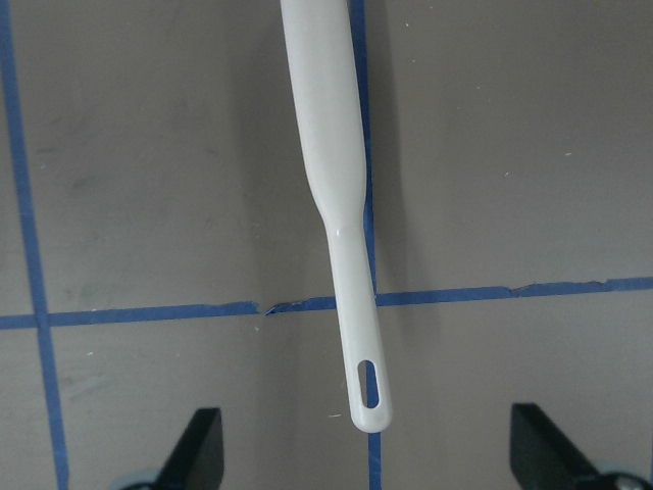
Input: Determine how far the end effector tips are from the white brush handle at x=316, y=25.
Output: Approx. 223 mm
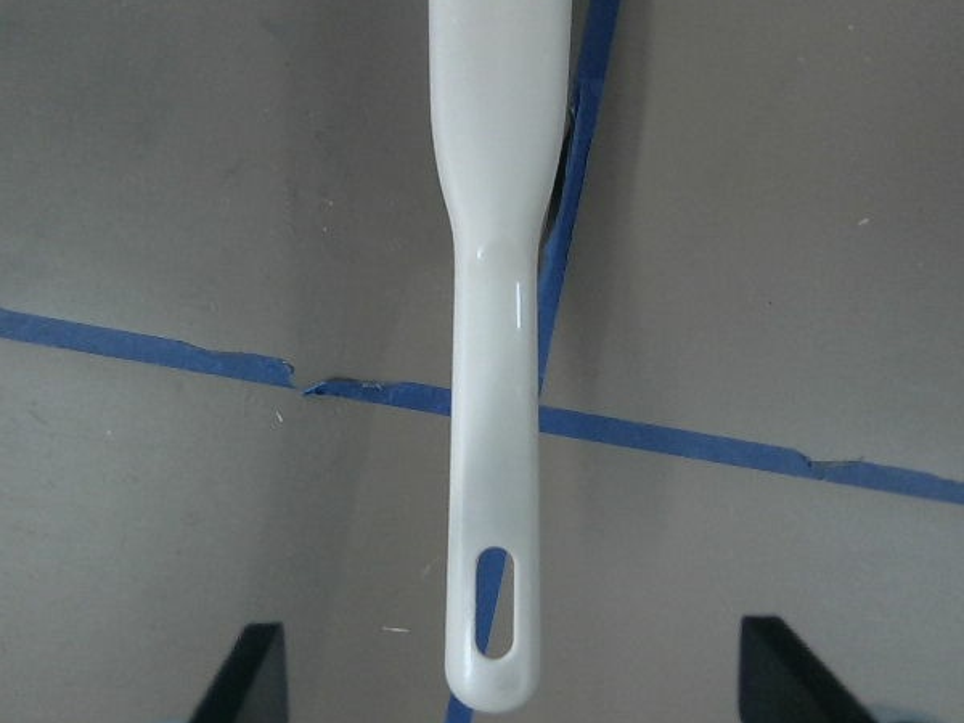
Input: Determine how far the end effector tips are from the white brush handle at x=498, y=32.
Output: Approx. 151 mm
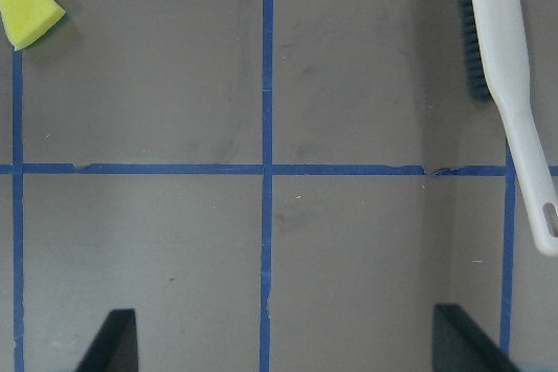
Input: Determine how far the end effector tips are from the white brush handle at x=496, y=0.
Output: Approx. 371 mm
